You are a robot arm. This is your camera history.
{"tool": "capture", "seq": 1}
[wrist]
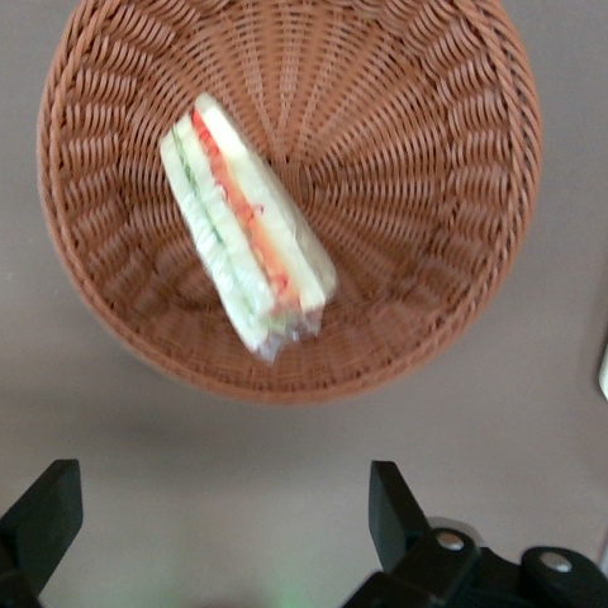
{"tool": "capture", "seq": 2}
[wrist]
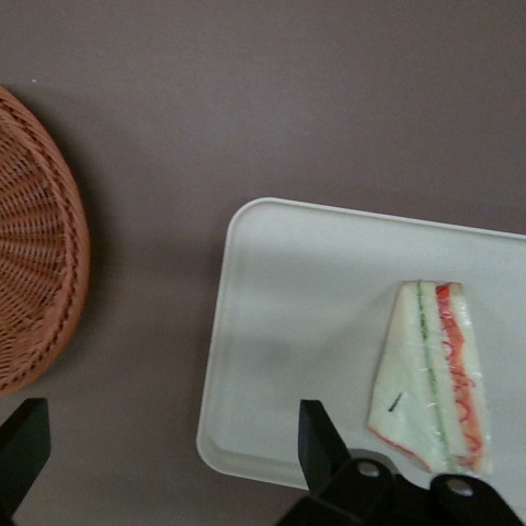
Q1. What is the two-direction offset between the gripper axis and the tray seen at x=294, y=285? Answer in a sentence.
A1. The in-plane displacement between the gripper axis and the tray seen at x=294, y=285 amounts to 87 millimetres right and 4 millimetres up.

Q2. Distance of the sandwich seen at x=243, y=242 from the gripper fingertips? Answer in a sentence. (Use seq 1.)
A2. Distance from the claw tips to the sandwich seen at x=243, y=242 is estimated at 127 millimetres.

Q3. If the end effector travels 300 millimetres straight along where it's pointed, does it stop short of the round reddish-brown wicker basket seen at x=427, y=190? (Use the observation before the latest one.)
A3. No.

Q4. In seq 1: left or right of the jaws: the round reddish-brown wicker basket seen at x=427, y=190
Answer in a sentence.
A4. Aligning the TCP with the round reddish-brown wicker basket seen at x=427, y=190 requires a shift to the right.

